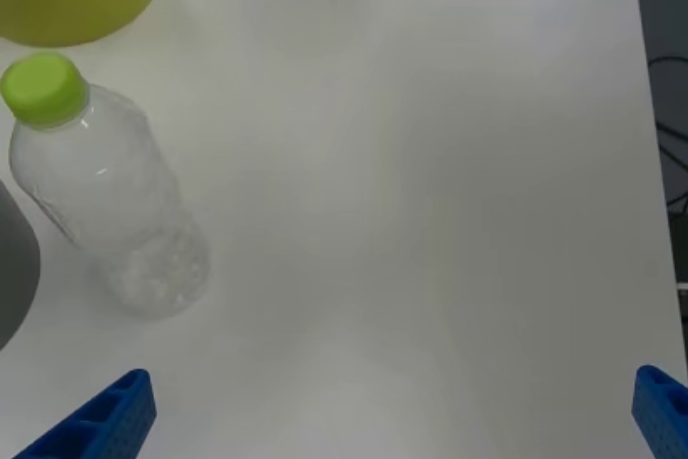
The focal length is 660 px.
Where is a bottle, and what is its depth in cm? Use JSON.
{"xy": [107, 197], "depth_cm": 30.9}
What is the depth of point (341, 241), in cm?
46.8
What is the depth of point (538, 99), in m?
0.542
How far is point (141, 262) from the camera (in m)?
0.368
